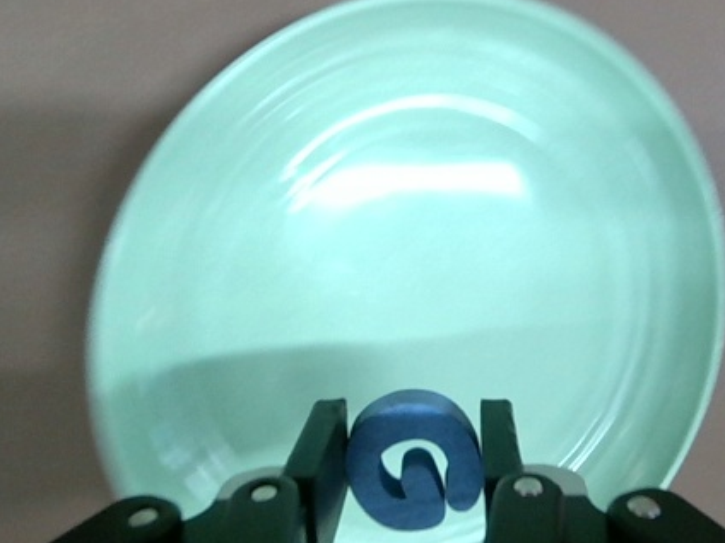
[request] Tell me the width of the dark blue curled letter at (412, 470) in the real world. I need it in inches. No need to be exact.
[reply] 1 inch
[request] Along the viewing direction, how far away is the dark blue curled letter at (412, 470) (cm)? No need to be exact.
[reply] 14 centimetres
